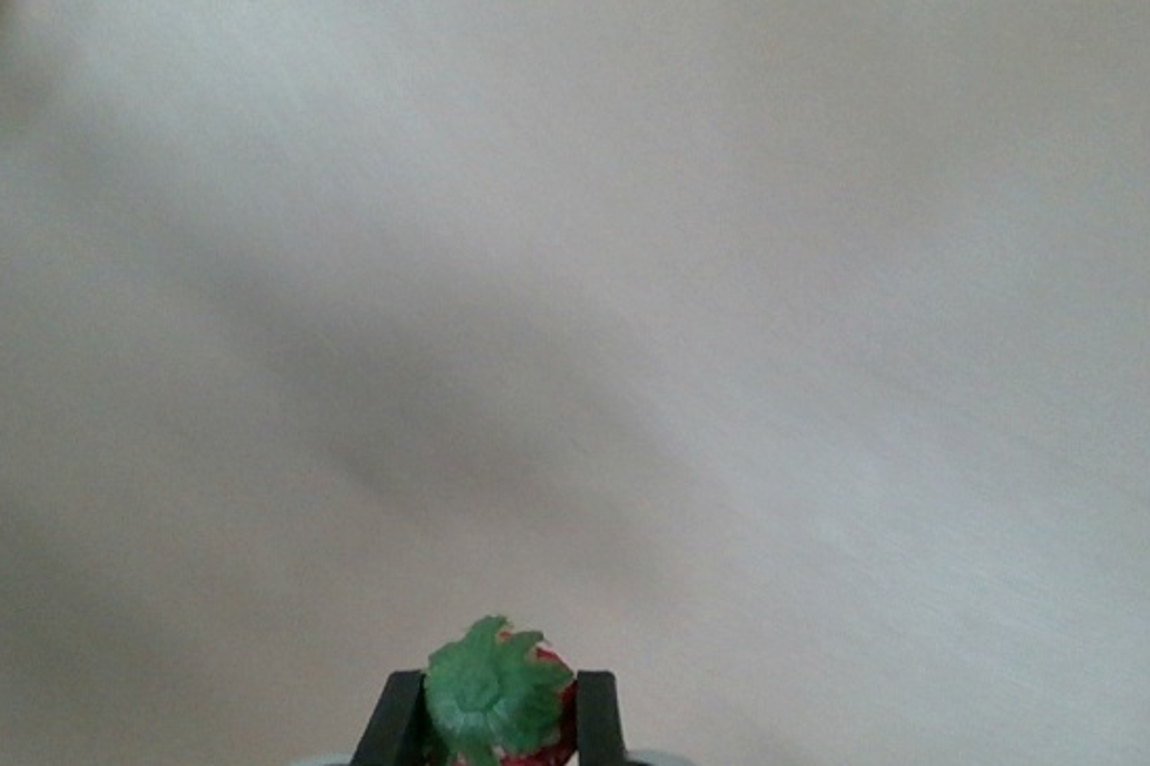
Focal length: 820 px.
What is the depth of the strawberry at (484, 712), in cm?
14.8
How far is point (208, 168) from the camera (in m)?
0.318
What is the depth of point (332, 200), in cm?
31.2
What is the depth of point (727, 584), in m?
0.297
